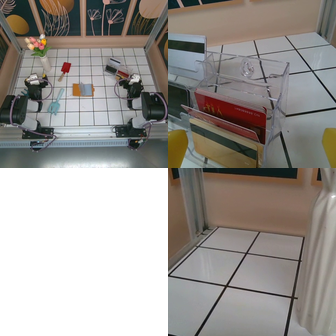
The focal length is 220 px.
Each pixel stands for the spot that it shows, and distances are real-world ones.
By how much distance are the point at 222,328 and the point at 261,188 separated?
334 mm

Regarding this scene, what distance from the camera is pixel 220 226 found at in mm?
561

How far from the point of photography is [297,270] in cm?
35.5

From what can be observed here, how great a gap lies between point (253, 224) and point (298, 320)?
0.318 m

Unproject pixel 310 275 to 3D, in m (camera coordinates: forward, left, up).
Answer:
(0.210, -0.059, -0.023)

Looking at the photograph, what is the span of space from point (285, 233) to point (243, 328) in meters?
0.287

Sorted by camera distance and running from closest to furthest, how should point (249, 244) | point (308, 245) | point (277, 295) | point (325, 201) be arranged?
point (325, 201) < point (308, 245) < point (277, 295) < point (249, 244)

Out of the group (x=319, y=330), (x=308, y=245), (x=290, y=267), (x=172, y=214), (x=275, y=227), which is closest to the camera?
(x=308, y=245)

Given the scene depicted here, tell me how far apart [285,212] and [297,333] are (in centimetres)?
31.1

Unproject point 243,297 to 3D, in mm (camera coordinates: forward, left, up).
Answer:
(300, 11, -63)

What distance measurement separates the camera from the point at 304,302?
23.4 centimetres

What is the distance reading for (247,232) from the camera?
487 millimetres

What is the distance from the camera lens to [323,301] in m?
0.213

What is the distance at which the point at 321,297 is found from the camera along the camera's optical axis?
0.213 meters

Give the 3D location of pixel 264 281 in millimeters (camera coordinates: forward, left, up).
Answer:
(331, -19, -45)

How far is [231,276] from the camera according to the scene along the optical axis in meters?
0.344

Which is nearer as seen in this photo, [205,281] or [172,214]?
[205,281]

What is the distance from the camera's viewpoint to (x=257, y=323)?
0.258 m

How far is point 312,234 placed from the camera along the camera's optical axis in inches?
7.84

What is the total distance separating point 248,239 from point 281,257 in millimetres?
96

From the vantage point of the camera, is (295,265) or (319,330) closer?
(319,330)

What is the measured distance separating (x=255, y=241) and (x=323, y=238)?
270mm

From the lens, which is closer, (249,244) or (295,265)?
(295,265)
